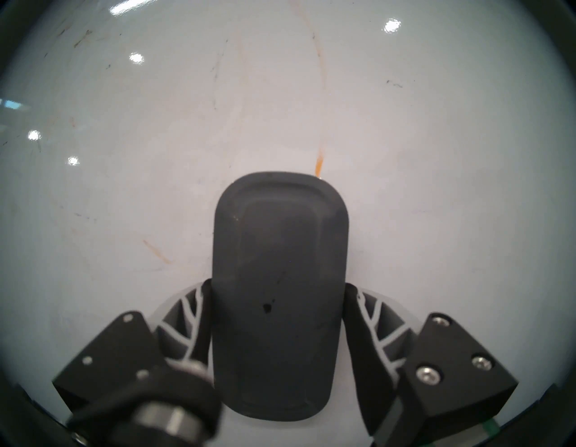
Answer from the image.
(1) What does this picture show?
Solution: A wrist or hand-held camera view shows two black gripper fingers on either side of a dark grey rounded rectangular object over a glossy white surface with a few orange and brown marks.
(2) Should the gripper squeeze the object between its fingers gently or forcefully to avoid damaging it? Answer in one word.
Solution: Gently
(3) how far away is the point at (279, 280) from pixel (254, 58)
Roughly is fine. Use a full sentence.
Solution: The distance separating pixel (254, 58) and the point at (279, 280) is roughly 11 centimetres.
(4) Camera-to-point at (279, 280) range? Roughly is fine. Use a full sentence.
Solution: As far as I can tell, the point at (279, 280) is 9 centimetres from the camera.
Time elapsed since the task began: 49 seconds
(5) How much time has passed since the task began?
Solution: 49 seconds have passed since the task began.
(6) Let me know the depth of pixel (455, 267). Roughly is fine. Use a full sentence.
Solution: The distance between the camera and pixel (455, 267) comes out to 11 centimetres.
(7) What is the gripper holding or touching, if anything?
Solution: A dark grey rounded rectangular object
